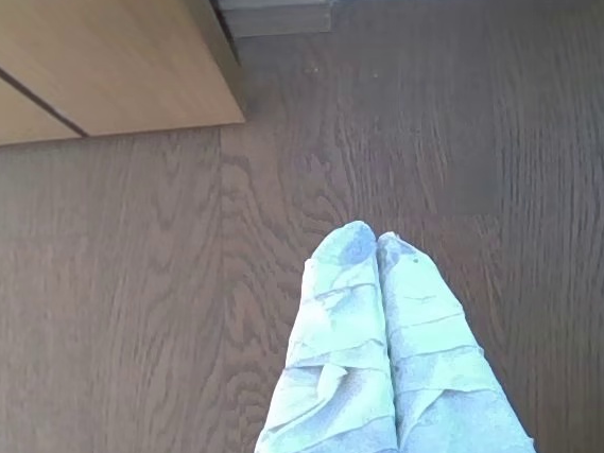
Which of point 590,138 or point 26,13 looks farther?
point 590,138

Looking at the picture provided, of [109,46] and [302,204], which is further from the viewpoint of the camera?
[302,204]

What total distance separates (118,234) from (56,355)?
0.131 meters

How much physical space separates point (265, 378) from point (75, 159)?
0.941 feet

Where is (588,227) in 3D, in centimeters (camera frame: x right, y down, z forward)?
(27.4, 0.2, 65.7)

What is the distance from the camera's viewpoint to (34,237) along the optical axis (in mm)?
680

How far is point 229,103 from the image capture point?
0.626 m

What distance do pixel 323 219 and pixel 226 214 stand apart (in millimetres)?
94

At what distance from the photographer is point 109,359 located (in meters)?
0.658

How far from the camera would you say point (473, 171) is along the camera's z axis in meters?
0.673

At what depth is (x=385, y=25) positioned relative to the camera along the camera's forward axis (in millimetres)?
701

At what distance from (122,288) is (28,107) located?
0.186 m

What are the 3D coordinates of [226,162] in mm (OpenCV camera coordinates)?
(-74, -62, 689)

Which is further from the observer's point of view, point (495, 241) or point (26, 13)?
point (495, 241)

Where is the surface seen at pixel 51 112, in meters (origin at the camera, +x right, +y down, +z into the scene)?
(-0.218, -0.098, 0.611)

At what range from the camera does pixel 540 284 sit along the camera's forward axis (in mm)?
652

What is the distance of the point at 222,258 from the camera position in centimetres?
67.2

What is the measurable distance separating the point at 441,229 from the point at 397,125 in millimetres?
111

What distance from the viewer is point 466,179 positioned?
67.2 cm

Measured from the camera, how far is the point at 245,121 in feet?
2.284

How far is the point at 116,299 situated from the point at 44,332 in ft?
0.254
